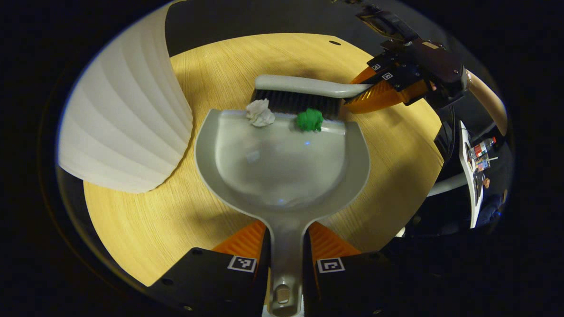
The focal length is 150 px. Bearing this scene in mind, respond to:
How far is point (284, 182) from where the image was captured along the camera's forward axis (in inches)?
6.56

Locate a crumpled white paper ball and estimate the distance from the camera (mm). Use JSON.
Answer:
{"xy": [260, 113], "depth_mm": 168}

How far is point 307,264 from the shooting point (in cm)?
7.2

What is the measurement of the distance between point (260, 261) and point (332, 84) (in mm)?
225

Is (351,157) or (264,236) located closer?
(264,236)

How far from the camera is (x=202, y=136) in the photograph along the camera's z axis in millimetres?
147

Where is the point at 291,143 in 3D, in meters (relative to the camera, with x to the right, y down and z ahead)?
(0.011, -0.020, 0.181)

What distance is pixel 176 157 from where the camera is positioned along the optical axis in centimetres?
17.1

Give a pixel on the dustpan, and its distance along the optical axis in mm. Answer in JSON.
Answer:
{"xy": [285, 174], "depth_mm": 170}

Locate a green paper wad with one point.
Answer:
(309,120)

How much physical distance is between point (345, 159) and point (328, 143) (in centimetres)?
3.1

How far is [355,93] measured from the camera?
16.9cm

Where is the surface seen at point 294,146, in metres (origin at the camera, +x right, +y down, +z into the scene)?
(0.015, -0.017, 0.181)

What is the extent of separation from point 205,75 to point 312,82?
0.261 m

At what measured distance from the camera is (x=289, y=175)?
170 millimetres

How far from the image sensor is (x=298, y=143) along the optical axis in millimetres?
182

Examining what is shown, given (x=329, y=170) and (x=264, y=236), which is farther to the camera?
(x=329, y=170)

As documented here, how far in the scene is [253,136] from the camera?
0.179 m

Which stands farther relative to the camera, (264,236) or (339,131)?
(339,131)

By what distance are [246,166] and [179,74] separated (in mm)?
353

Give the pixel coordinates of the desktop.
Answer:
(138,231)

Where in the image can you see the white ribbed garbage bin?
[124, 122]
